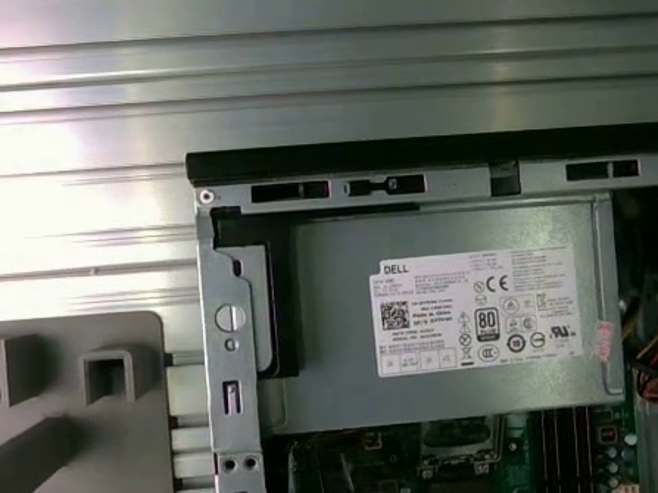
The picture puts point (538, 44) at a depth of 39.0 cm.
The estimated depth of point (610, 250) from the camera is 22.4 cm.
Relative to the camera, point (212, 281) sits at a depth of 19.4 cm.
